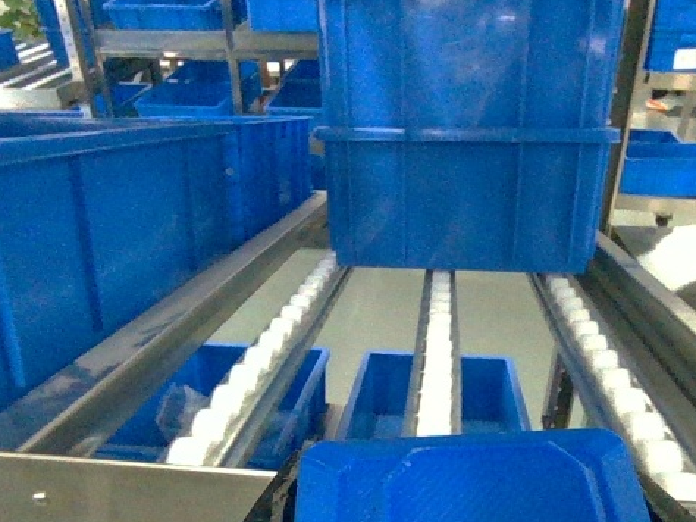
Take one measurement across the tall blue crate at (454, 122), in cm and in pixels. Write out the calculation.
Real span ≈ 33.1 cm
Edges: (319, 122), (607, 122)
Apparent span = 607 − 319 = 288 px
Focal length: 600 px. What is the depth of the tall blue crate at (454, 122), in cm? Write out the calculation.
Depth = focal length × real span / apparent span = 600 × 33.1 / 288 = 69.0 cm
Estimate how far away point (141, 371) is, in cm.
44.8
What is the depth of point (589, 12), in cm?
62.3
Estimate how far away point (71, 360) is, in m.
0.460
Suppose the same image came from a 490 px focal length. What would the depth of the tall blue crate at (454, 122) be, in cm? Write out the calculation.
Depth = focal length × real span / apparent span = 490 × 33.1 / 288 = 56.3 cm
